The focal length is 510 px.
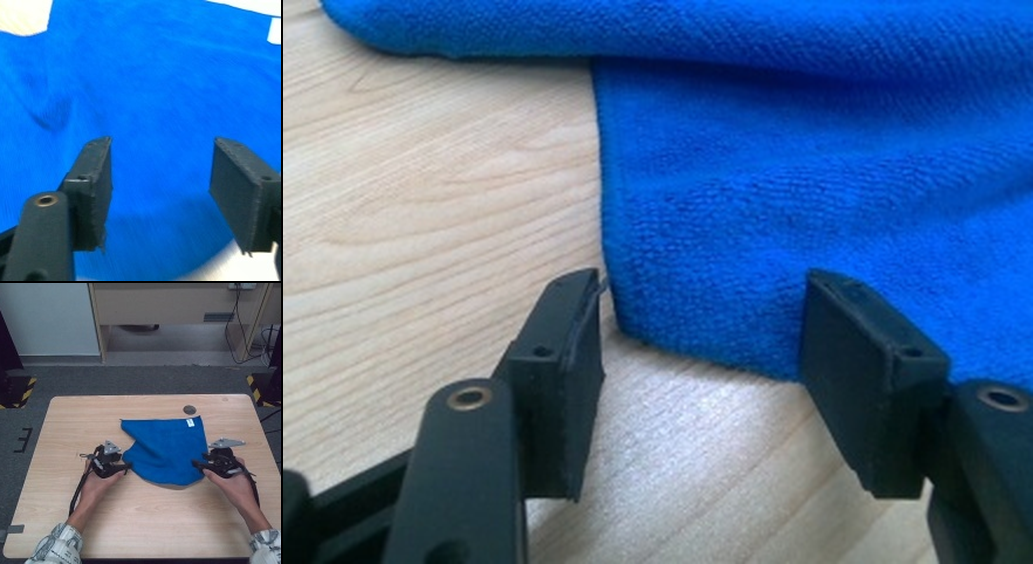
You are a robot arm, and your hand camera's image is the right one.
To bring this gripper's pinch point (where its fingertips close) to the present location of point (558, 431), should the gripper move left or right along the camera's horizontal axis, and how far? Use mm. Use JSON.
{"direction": "left", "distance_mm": 21}

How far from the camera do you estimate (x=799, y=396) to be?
4.13 inches

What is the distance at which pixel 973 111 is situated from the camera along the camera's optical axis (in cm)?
13.6

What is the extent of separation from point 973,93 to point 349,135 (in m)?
0.171

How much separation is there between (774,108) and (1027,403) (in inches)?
3.89

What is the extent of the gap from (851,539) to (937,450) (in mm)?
37

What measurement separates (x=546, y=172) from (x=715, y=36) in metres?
0.058

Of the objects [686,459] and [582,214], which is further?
[582,214]

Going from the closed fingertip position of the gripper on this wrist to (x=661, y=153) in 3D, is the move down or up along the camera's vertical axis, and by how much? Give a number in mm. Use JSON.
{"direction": "up", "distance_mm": 39}

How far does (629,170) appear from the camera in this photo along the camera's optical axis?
0.429 ft

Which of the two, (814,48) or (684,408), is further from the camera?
(814,48)

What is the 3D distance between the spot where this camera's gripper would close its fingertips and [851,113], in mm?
72

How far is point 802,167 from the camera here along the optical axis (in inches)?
4.44

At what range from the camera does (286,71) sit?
154 mm

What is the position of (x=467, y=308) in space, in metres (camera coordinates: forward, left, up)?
(0.116, 0.044, -0.006)

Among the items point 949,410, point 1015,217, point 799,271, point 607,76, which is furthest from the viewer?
point 607,76

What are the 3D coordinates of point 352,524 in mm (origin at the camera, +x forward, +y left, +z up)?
(59, 36, -29)

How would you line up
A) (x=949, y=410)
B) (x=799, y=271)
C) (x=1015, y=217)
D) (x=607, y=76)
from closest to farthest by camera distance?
(x=949, y=410) → (x=799, y=271) → (x=1015, y=217) → (x=607, y=76)

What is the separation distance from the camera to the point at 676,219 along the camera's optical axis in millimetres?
101

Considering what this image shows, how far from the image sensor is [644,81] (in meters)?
0.152

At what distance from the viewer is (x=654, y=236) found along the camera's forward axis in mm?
99

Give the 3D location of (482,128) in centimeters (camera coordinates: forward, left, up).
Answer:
(14.6, 5.1, 4.4)

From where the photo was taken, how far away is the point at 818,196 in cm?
10.8

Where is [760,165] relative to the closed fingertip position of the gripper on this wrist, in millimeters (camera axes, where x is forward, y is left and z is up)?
(4, -16, 34)

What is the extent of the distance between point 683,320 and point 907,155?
6.5cm

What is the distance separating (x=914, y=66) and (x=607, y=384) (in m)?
0.113

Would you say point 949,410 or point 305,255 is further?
point 305,255
